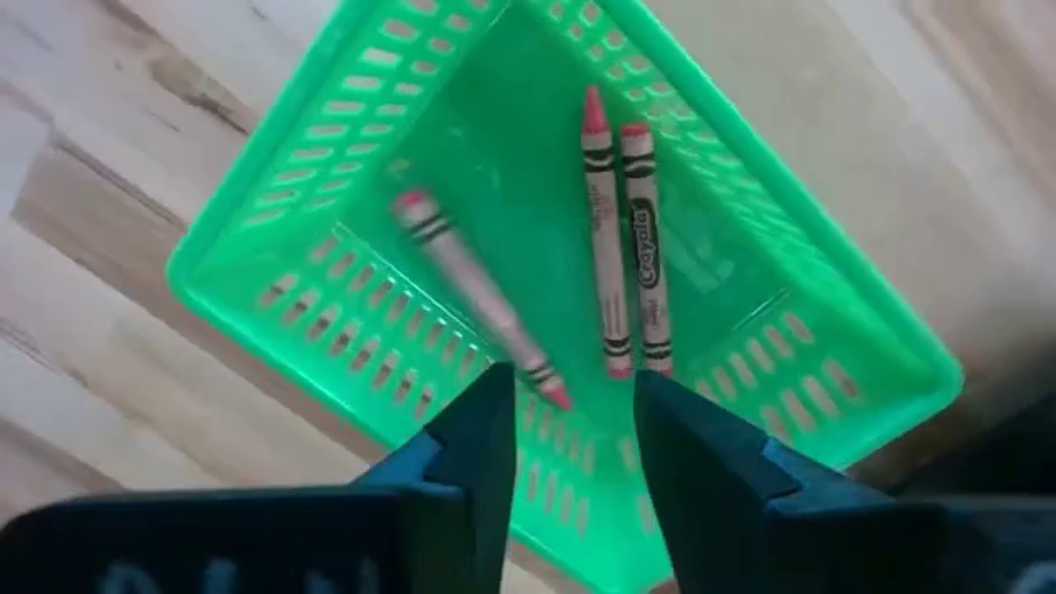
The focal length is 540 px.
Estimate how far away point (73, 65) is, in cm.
15.7
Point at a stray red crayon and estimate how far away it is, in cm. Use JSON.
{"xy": [423, 220], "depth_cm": 16.5}
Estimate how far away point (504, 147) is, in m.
0.158
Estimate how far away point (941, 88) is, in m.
0.147
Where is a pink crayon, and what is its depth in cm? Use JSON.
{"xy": [599, 150], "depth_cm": 15.0}
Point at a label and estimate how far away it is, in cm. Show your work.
Pixel: (644, 213)
Edges: (641, 199), (652, 287)
Size in the image = √((652 − 641)² + (287 − 199)²) = 89 px
Real size ≈ 2.8 cm
Distance = focal length × real size ÷ size in the image = 540 × 2.8 ÷ 89 = 17.0 cm
